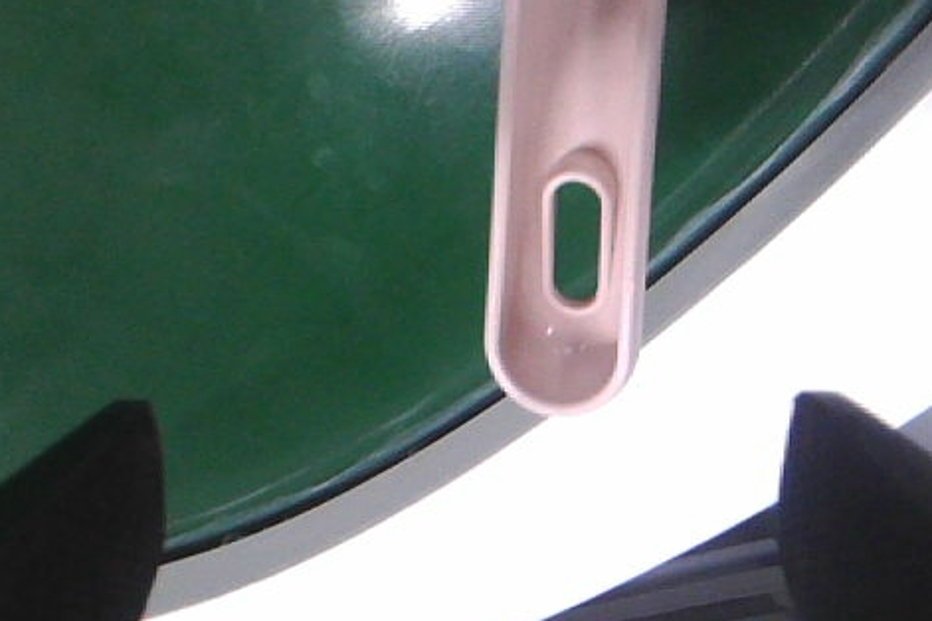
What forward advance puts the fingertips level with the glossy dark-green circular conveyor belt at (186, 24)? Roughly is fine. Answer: 19 cm
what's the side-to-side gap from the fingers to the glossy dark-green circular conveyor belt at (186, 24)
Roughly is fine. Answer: left 8 cm
